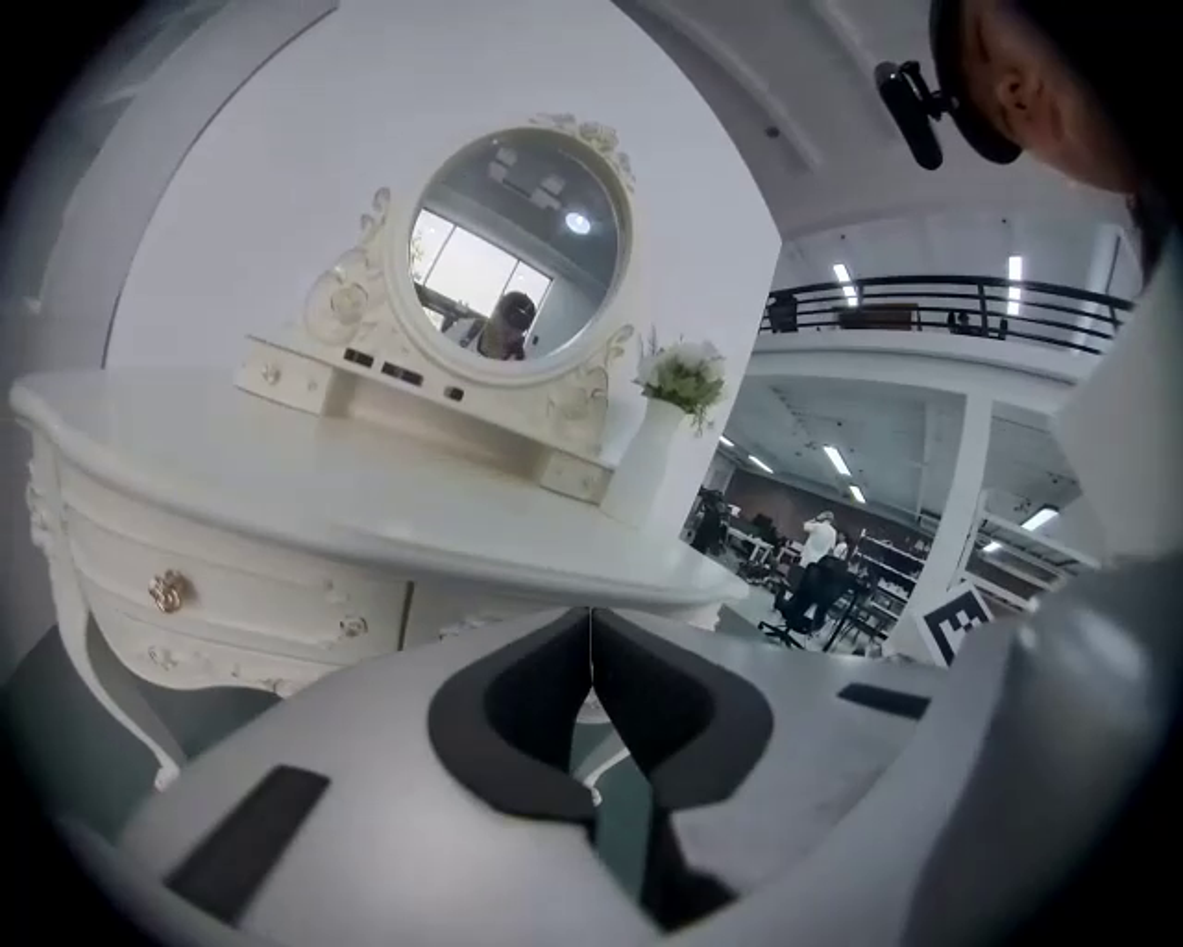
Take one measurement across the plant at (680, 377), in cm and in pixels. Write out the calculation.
True size ~ 12.2 cm
Opposite edges: (664, 400), (705, 343)
Apparent size = sqrt((705 - 664)**2 + (400 - 343)**2) = 70 px
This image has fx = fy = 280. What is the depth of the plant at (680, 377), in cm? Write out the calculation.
Depth = focal length * true size / apparent size = 280 * 12.2 / 70 = 48.8 cm
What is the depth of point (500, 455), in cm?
56.1
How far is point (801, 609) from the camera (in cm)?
206.7
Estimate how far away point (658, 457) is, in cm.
51.5
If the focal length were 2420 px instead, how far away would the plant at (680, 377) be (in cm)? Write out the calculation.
Depth = focal length * true size / apparent size = 2420 * 12.2 / 70 = 421.8 cm
